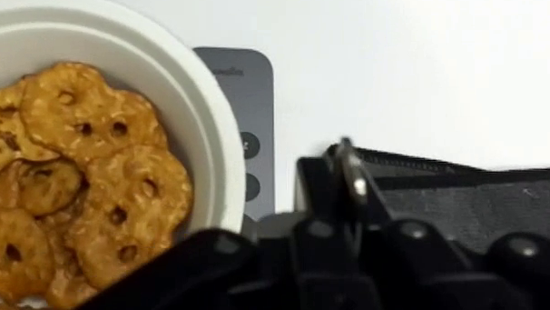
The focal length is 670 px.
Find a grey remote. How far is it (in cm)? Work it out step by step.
Pixel: (240, 66)
Endpoints: (230, 48), (274, 194)
Apparent span = √((274 − 230)² + (194 − 48)²) = 152 px
Actual span ≈ 7.4 cm
Distance = focal length × actual span / apparent span = 670 × 7.4 / 152 = 32.6 cm
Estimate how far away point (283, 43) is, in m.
0.331
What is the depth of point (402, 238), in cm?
12.4
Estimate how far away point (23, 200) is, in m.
0.271
